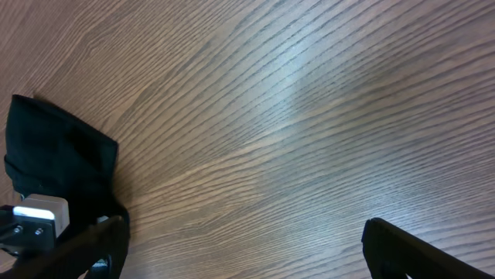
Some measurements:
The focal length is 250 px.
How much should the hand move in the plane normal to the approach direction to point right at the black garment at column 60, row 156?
left 29.3 cm / down 11.7 cm
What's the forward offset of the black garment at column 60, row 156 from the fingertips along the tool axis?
27.1 cm
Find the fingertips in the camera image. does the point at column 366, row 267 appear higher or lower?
lower
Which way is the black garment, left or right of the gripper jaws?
left
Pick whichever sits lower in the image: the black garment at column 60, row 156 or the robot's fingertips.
the robot's fingertips
